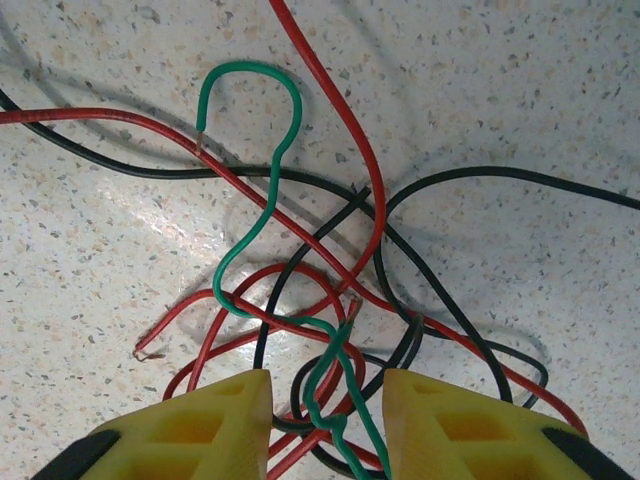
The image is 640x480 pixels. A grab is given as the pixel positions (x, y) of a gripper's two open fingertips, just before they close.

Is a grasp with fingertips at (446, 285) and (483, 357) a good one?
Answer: No

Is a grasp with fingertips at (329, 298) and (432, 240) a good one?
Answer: No

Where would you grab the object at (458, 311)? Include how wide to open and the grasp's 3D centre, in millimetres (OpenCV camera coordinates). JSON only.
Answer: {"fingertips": [[443, 335], [486, 309]], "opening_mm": 21, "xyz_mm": [60, 33, 163]}

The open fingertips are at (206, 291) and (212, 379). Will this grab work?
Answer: No

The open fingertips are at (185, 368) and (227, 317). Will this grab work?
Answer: No

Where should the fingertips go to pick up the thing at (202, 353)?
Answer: [[154, 320], [261, 354]]

